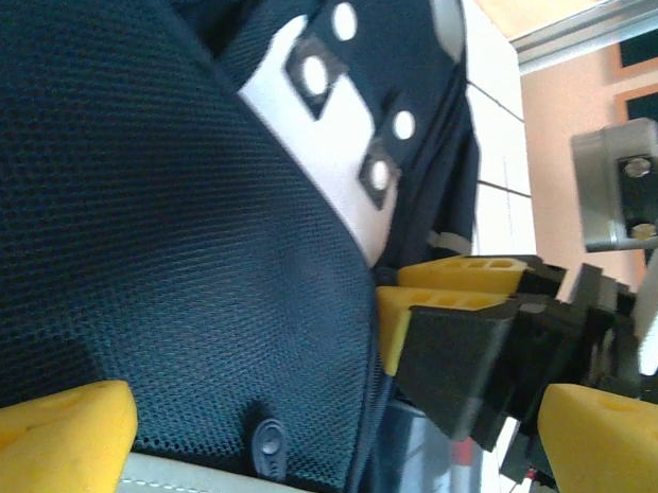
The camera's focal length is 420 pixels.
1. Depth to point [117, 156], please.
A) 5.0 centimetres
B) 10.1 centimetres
B
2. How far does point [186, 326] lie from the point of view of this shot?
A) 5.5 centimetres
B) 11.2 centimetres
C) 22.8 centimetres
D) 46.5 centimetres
B
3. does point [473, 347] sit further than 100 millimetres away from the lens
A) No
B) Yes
B
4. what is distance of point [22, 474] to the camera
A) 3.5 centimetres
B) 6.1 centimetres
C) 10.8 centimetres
B
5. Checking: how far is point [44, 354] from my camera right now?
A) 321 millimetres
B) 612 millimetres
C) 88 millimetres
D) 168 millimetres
C
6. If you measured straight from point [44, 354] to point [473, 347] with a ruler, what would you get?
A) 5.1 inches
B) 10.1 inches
A
